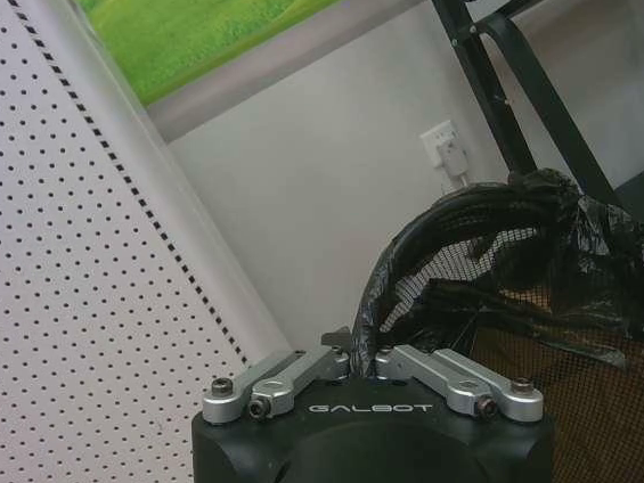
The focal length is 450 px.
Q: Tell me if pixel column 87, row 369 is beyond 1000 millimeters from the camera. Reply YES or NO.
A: NO
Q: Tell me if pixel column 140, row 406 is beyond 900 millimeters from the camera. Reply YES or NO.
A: NO
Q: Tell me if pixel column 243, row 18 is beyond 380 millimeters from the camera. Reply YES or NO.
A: YES
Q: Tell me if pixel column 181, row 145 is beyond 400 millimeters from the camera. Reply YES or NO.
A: YES
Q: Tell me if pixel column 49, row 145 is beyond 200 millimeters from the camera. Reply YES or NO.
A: YES
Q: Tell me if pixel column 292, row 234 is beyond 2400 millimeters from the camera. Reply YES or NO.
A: NO
